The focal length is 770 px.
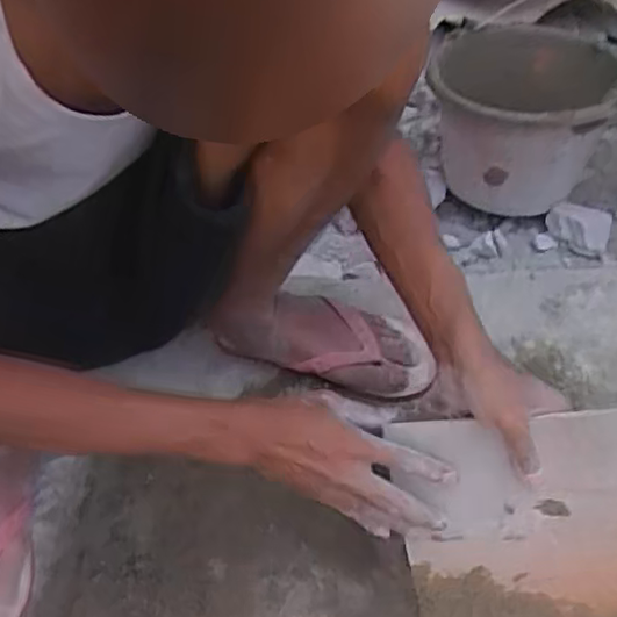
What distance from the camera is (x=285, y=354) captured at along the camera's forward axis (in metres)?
0.804

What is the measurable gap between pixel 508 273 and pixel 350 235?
238mm

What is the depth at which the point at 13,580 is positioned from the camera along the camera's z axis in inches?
26.77

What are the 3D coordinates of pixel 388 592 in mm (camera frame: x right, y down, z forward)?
(79, 281, 762)

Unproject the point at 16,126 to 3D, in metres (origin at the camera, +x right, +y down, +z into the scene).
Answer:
(-0.192, -0.120, 0.503)

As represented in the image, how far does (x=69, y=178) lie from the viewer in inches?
23.07

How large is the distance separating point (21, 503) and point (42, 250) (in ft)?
0.797

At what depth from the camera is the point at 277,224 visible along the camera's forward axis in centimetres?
62.5

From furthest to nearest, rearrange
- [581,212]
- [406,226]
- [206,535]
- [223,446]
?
[581,212] > [206,535] > [406,226] > [223,446]

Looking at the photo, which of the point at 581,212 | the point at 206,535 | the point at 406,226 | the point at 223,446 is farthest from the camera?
the point at 581,212

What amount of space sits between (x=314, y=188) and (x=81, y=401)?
22.8 cm

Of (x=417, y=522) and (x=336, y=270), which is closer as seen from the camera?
(x=417, y=522)

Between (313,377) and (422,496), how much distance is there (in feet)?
0.642

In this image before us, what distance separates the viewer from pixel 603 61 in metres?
1.074

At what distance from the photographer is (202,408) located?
611mm

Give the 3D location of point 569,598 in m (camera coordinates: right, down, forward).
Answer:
(0.219, 0.244, 0.652)

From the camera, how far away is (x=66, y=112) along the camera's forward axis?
0.502m

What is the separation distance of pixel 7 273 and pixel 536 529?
508 mm

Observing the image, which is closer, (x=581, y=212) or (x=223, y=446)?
(x=223, y=446)

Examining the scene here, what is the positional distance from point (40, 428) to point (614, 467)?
1.425 feet

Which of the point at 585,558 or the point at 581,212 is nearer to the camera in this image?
the point at 585,558

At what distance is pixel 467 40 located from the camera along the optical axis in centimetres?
105.2

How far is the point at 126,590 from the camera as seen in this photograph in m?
0.790
